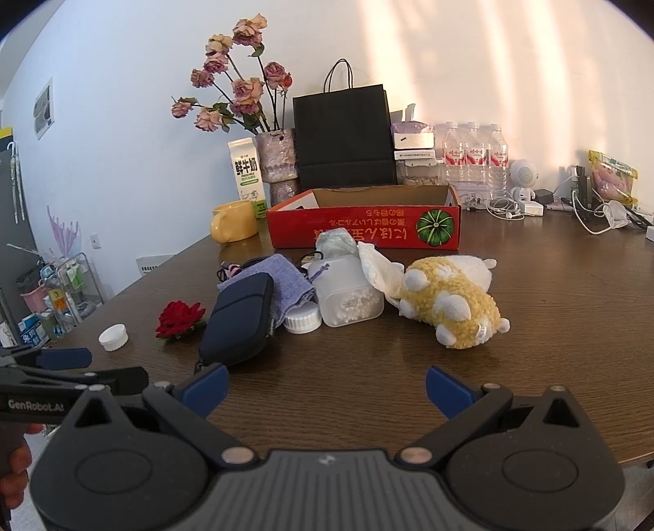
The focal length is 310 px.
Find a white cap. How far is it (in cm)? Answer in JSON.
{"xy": [303, 320], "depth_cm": 29.8}
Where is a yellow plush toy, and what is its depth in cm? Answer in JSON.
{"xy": [444, 293], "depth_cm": 24.5}
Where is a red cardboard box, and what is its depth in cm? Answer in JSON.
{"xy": [384, 216], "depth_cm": 45.6}
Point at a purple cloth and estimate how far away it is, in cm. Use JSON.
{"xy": [291, 290], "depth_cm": 32.7}
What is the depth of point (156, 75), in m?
0.83
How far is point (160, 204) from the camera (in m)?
1.10
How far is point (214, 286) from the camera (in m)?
0.44
